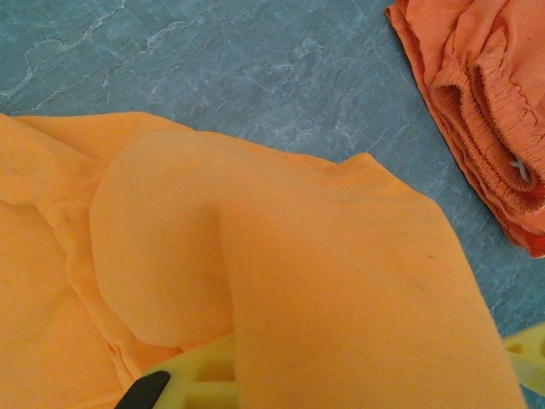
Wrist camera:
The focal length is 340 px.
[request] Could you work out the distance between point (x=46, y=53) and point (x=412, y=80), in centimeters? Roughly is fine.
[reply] ~33 cm
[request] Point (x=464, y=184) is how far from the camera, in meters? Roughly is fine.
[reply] Looks like 0.35 m.
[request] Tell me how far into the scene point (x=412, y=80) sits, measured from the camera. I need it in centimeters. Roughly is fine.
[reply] Somewhere near 34 cm.
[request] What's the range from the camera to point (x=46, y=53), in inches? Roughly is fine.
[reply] Around 10 in.
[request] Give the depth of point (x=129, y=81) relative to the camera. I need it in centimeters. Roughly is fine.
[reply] That's 28 cm.
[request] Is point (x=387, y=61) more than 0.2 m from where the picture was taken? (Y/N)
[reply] Y
